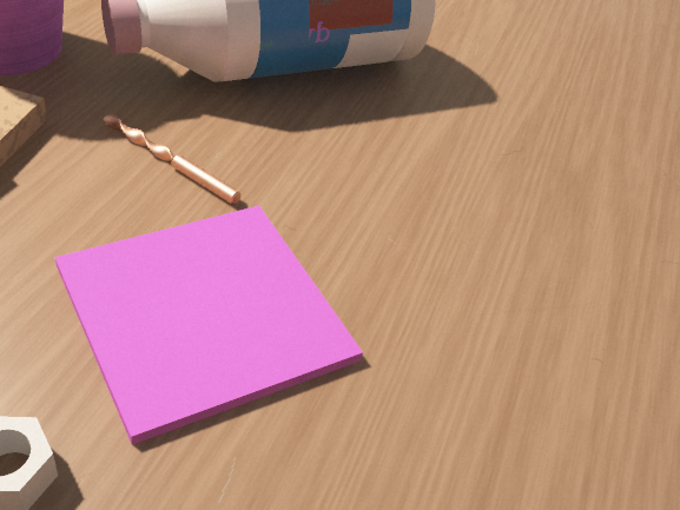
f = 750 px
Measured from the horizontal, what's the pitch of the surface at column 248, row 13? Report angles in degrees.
63 degrees
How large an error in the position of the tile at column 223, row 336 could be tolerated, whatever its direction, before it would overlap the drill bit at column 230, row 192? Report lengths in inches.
0.3 inches
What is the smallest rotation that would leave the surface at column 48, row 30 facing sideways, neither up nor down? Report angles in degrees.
9 degrees
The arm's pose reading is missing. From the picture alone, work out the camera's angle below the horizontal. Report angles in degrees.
43 degrees
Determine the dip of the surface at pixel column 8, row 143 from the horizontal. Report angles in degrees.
89 degrees
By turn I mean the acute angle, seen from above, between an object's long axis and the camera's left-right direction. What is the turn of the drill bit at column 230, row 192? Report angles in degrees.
36 degrees
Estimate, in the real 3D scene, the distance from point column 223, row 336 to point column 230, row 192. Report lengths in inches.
3.2 inches
